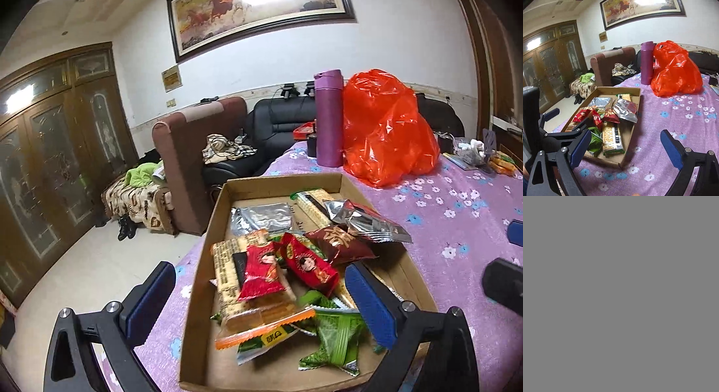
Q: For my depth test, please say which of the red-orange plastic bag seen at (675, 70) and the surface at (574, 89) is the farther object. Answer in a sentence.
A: Comparing the surface at (574, 89) and the red-orange plastic bag seen at (675, 70), the more distant object is the surface at (574, 89).
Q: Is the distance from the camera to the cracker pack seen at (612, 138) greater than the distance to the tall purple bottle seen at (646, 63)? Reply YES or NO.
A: NO
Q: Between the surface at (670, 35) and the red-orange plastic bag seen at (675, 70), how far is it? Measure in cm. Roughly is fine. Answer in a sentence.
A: The direct distance between the red-orange plastic bag seen at (675, 70) and the surface at (670, 35) works out to 153 centimetres.
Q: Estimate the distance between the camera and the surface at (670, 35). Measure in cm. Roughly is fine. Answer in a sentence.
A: Along the camera's viewing axis, the surface at (670, 35) is 121 centimetres out.
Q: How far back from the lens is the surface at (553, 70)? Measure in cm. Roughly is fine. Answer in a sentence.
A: From the viewpoint of this photo, the surface at (553, 70) is 225 centimetres away.
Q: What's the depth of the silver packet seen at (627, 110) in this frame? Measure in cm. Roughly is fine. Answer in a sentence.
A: Relative to the camera, the silver packet seen at (627, 110) sits at a depth of 23 centimetres.
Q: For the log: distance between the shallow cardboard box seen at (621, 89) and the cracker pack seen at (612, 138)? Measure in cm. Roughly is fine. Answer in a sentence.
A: Between the shallow cardboard box seen at (621, 89) and the cracker pack seen at (612, 138), the distance is 24 centimetres.
